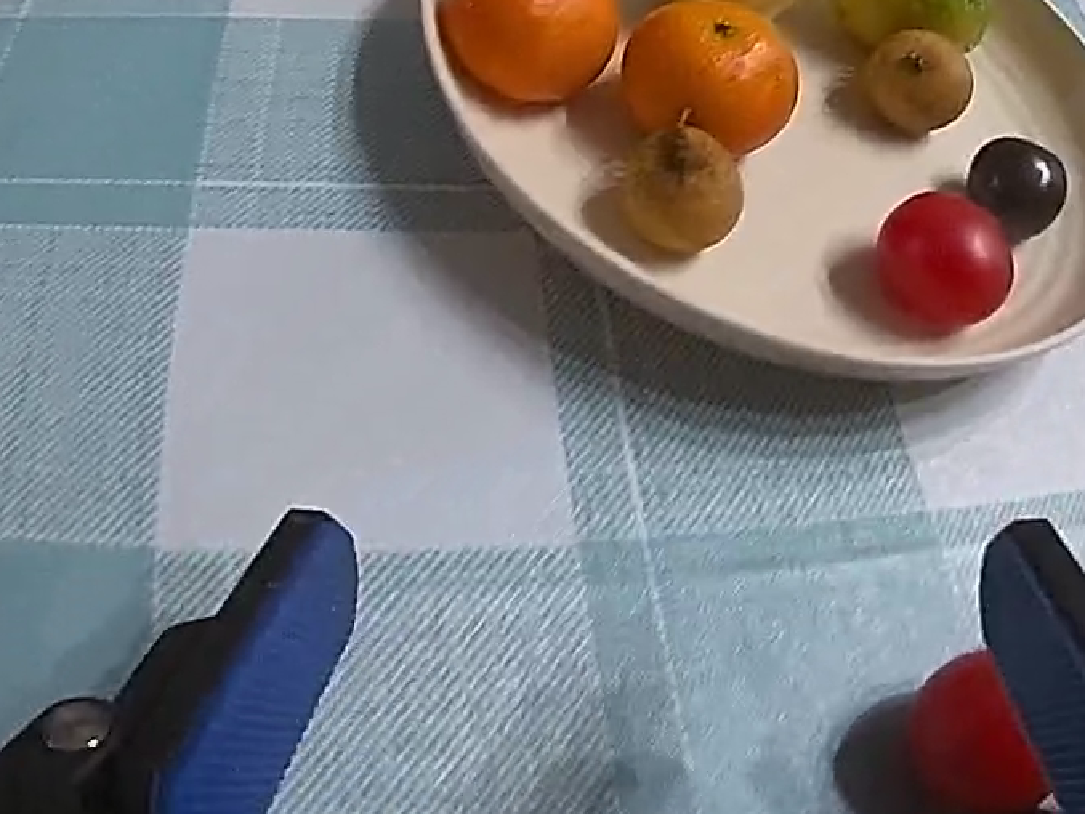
Q: If the small brown fruit at (680, 180) is towed to the right on screen, is it being pulled toward the red tomato at (947, 260)?
A: yes
Q: To tow the red tomato at (947, 260) further from the centre of the photo, which side of it should the rope be tied to, right or left?
A: right
Q: Would a gripper starting at the right edge of the image have less or more risk of hitting the cream plate at (787, 289) than one at the left edge?
A: more
